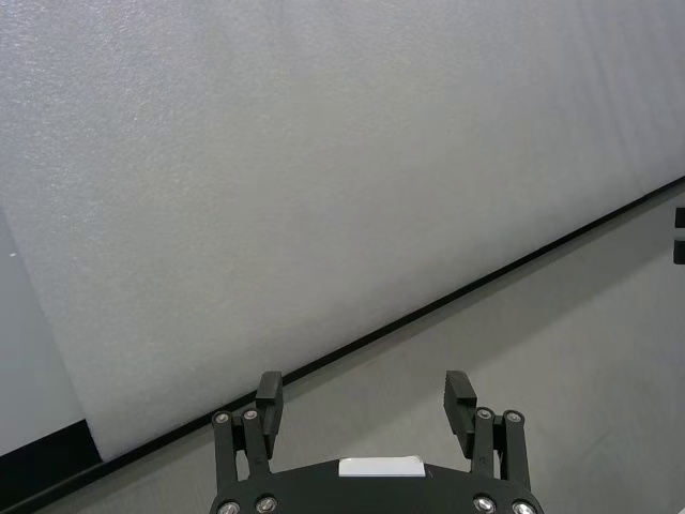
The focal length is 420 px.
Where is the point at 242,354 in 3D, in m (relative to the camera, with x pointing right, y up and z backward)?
(-0.107, -0.105, -0.470)

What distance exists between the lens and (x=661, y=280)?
0.902m

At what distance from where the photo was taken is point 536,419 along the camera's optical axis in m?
0.688

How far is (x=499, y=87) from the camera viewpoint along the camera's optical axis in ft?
2.288

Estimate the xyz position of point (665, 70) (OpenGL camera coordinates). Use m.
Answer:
(0.714, 0.417, -0.908)

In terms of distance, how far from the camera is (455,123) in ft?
2.148

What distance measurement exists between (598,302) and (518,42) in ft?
1.646

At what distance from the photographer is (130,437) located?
410 millimetres

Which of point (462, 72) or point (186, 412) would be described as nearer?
point (186, 412)

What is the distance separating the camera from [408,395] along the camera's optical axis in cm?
58.0

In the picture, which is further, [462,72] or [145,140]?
[462,72]

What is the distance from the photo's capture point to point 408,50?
0.616 m

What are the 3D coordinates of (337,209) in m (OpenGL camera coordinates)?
(0.000, 0.068, -0.550)

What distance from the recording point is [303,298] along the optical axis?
512 millimetres

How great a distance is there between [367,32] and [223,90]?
234 mm

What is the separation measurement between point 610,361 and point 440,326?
1.377 feet

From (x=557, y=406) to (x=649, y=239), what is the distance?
467 mm

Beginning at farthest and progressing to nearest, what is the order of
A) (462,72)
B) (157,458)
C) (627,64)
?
(627,64), (462,72), (157,458)

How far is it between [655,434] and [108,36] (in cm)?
111.8

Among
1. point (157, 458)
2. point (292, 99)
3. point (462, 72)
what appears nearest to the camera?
point (157, 458)

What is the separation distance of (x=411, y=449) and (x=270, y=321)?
0.888ft

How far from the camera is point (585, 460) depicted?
2.392ft
